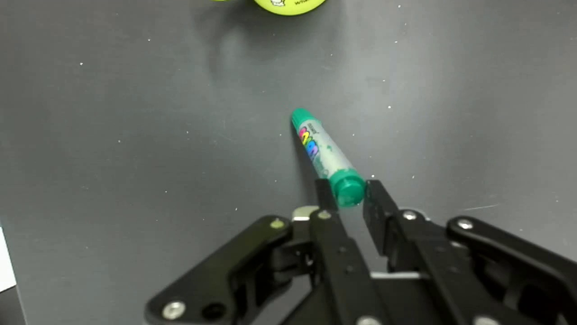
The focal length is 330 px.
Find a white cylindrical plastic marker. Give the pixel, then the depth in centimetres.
(327, 151), 20.0 cm
